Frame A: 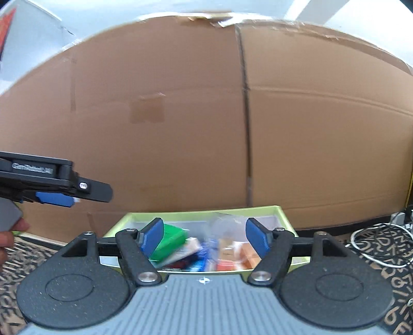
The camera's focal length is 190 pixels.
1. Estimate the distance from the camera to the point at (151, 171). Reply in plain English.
The depth is 31.8 centimetres.
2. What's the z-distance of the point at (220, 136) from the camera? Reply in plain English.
The depth is 30.1 centimetres.
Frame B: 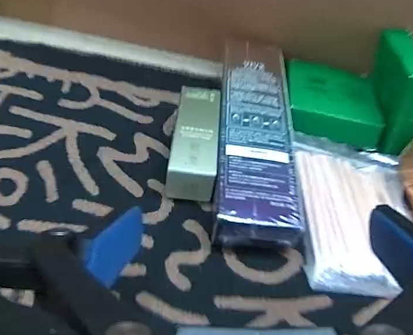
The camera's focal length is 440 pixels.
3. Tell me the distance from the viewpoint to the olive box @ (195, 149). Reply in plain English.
Close to 20.8 centimetres.
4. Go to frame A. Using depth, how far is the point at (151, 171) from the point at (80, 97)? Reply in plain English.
21.0 centimetres
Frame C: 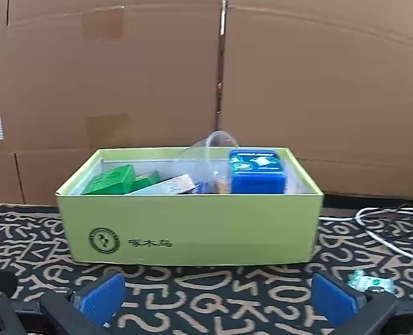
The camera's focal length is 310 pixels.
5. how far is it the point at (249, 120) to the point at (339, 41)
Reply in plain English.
About 17.9 centimetres.
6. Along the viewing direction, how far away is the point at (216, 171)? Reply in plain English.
Close to 41.6 centimetres.
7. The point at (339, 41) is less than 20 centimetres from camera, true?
no
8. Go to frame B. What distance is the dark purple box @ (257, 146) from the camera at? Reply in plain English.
Somewhere near 21.4 centimetres.
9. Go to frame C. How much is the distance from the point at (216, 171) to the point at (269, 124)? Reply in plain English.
About 10.2 centimetres.
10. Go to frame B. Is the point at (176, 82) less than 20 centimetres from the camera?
no
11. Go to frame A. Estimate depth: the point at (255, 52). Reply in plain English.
That's 26.4 centimetres.
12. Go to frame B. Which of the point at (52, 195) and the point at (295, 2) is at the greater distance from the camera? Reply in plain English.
Farther: the point at (295, 2)
